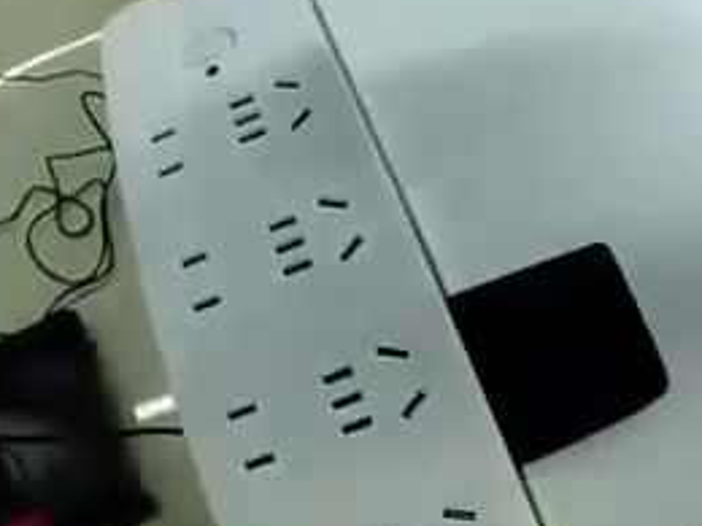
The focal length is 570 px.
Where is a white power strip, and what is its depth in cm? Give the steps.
Position in the image: (341, 430)
Edge pixels: (174, 388), (433, 279)
Size in pixels = √((433 − 174)² + (388 − 279)²) = 281 px
Real size ≈ 7.1 cm
Depth = focal length × real size / size in pixels = 570 × 7.1 / 281 = 14.4 cm
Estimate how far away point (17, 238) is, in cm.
89.9
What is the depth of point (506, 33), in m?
0.187
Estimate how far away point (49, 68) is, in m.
1.007
